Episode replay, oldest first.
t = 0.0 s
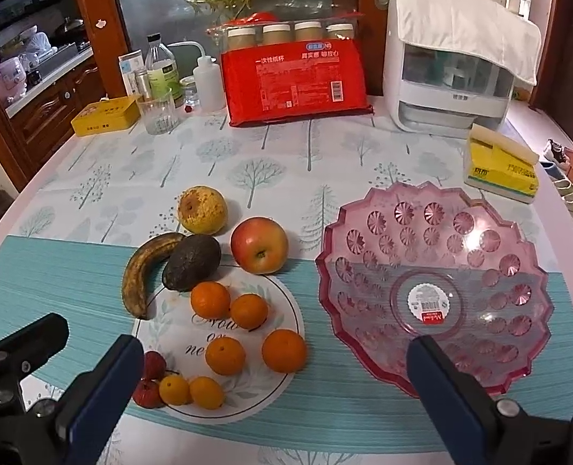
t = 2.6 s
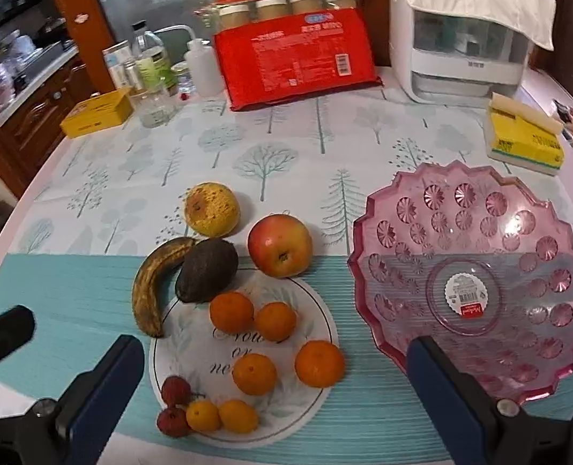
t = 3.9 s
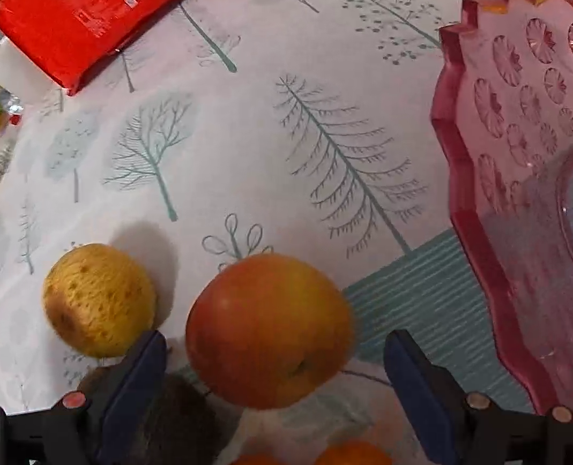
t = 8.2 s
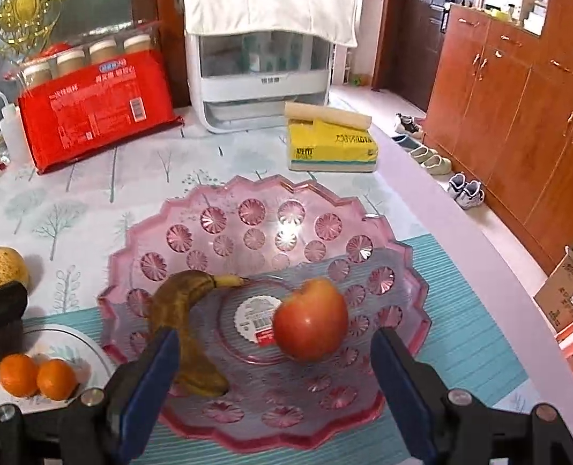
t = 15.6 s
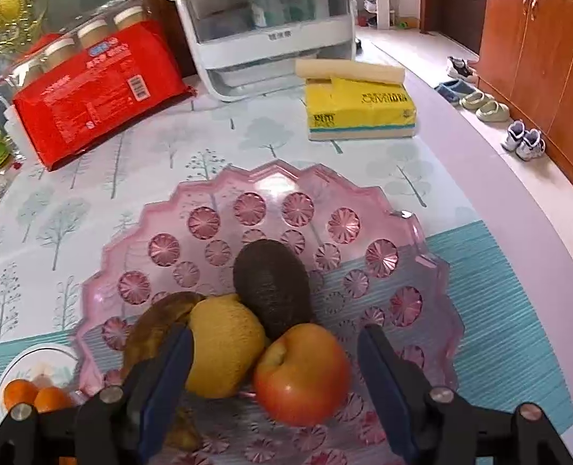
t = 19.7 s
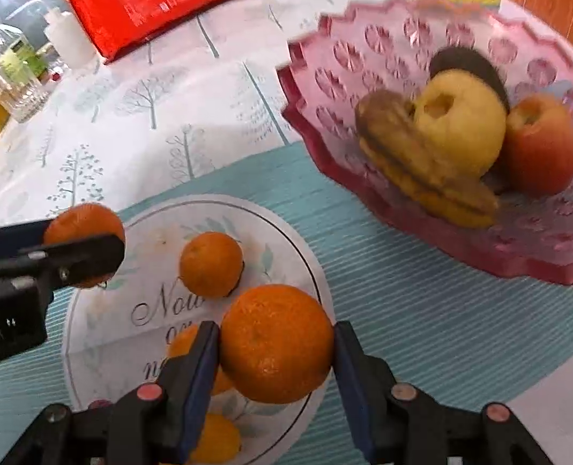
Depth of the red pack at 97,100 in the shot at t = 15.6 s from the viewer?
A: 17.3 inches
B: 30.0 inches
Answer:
A
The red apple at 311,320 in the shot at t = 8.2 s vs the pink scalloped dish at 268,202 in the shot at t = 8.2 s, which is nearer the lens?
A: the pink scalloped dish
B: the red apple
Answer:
B
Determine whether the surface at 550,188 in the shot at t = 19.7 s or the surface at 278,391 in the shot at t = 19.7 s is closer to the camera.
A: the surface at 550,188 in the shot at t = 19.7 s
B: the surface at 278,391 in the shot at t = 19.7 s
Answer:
B
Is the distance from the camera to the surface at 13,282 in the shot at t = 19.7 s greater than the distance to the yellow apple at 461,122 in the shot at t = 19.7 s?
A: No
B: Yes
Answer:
A
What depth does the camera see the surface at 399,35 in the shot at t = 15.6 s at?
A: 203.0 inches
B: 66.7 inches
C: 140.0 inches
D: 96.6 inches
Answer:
D
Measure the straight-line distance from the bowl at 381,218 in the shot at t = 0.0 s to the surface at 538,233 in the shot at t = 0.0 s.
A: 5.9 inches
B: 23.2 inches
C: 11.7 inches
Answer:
C
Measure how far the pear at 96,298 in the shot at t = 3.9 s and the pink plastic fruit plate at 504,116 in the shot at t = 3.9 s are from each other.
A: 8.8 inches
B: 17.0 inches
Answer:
A
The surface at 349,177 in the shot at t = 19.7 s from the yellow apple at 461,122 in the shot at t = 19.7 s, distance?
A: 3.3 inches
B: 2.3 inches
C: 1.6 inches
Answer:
A
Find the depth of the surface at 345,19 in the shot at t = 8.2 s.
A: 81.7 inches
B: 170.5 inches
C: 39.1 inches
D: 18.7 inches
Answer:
D
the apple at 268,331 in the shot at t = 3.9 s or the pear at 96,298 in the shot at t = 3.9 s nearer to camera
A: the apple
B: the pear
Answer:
A
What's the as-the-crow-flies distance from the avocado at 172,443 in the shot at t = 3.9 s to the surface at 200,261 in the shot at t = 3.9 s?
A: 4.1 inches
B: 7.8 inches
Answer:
A
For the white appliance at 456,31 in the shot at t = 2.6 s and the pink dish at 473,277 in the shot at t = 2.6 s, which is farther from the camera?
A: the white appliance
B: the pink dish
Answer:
A
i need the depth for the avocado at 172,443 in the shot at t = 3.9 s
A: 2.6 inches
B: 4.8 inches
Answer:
B
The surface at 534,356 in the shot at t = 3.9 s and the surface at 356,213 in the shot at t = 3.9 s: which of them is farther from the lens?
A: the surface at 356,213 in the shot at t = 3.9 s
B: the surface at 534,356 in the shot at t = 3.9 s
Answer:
A
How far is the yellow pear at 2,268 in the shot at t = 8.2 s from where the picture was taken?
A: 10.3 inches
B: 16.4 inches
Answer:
A
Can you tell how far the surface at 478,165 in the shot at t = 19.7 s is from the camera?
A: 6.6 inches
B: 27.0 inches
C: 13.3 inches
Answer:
A
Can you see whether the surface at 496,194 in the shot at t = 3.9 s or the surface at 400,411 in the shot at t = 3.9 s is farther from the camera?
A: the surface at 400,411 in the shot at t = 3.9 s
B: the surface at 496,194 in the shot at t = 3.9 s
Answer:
A
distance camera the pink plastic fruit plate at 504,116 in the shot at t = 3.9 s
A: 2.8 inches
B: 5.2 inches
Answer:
B
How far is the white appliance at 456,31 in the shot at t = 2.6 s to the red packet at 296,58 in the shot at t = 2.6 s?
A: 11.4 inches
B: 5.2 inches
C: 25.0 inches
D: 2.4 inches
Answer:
A
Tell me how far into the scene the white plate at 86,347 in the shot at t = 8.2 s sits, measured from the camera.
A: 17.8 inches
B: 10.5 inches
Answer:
B
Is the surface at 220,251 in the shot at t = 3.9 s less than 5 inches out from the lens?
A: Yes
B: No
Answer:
B
